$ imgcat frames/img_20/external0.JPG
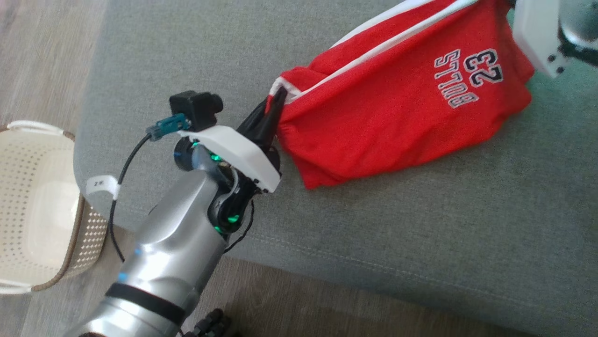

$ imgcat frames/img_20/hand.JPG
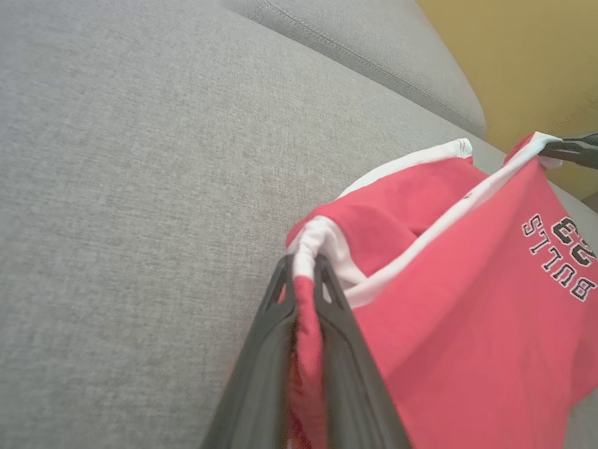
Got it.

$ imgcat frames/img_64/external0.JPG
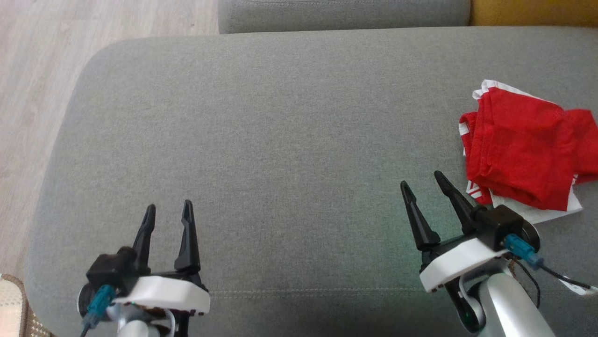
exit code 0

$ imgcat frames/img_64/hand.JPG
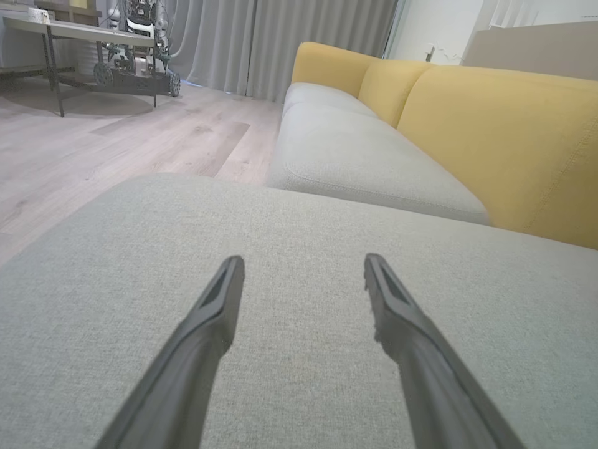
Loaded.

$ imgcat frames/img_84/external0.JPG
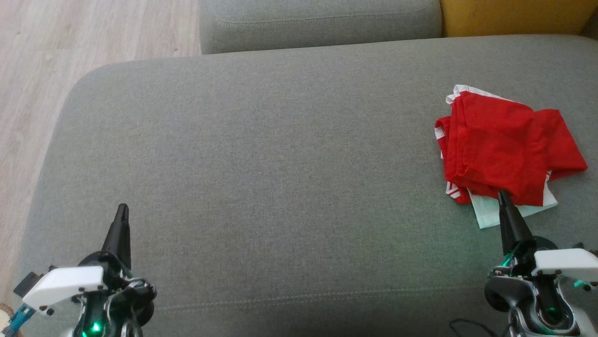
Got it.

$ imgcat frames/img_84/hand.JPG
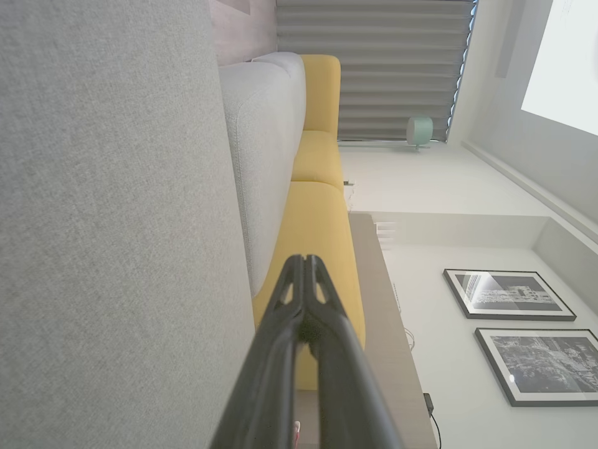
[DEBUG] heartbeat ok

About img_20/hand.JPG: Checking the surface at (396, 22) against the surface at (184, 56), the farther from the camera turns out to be the surface at (396, 22).
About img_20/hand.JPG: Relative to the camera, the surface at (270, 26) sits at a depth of 42.5cm.
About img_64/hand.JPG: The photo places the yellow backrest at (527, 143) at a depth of 71.4cm.
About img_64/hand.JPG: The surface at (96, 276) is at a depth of 27.4cm.
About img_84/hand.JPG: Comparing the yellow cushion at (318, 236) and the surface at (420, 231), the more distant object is the surface at (420, 231).
